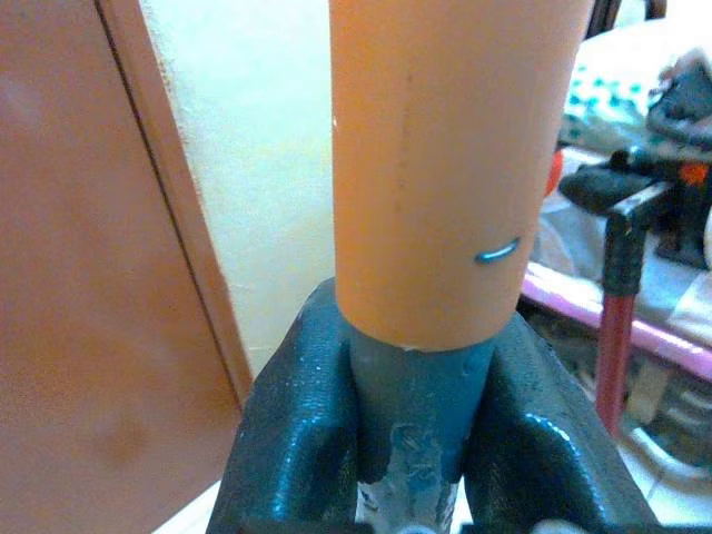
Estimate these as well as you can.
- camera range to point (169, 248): 24 inches.
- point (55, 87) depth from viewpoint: 18 inches.
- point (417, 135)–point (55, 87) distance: 21 inches.
